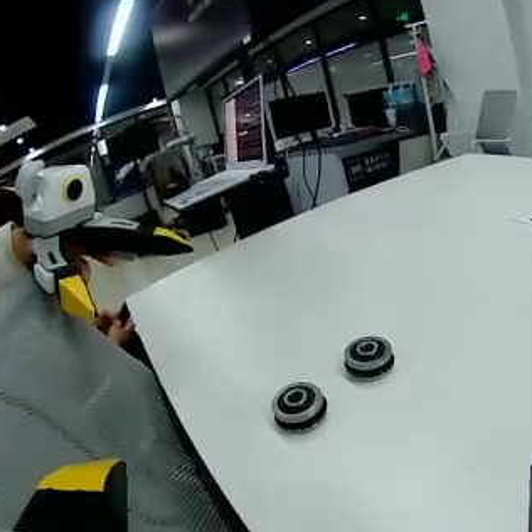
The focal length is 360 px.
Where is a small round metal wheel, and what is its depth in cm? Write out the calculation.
Location: (298, 404)
Opposite edges: (274, 419), (323, 395)
Span in the image = √((323 − 274)² + (419 − 395)²) = 55 px
True span ≈ 4.3 cm
Depth = focal length × true span / span in the image = 360 × 4.3 / 55 = 28.1 cm
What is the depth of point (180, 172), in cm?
379.6
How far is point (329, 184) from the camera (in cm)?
233.6
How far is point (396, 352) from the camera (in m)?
0.33
